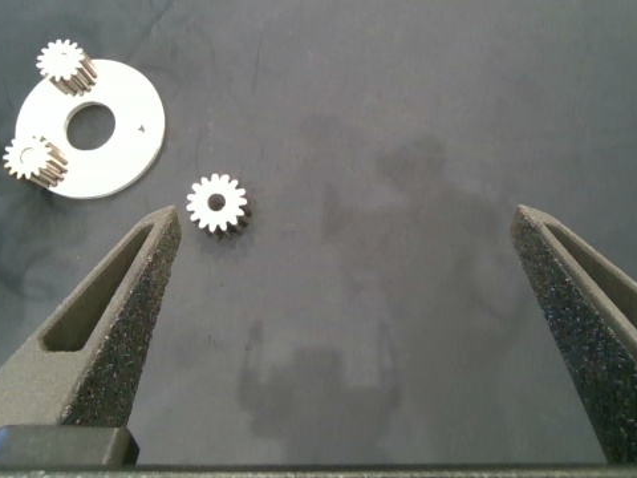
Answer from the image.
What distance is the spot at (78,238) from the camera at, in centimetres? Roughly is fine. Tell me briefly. Measured from the camera, the spot at (78,238) is 38 cm away.
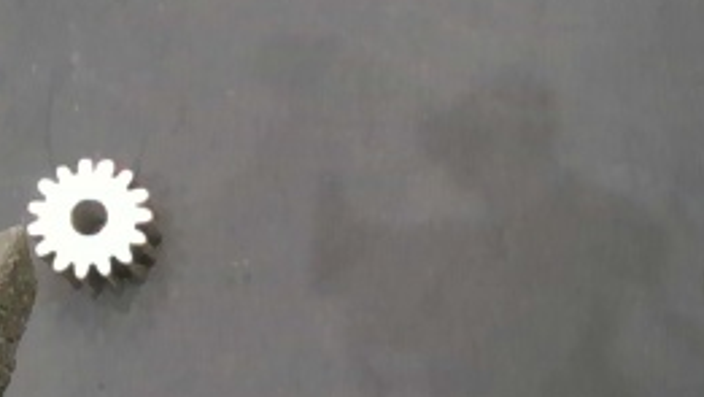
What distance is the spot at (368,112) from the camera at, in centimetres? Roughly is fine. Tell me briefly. Measured from the camera, the spot at (368,112) is 40 cm away.
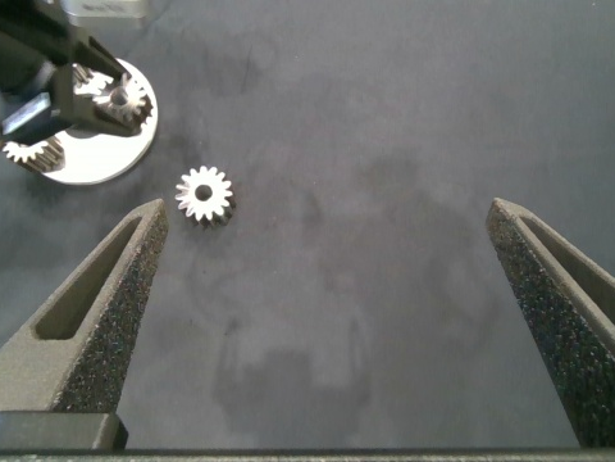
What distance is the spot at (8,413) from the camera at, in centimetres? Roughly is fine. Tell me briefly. Measured from the camera, the spot at (8,413) is 6 cm away.
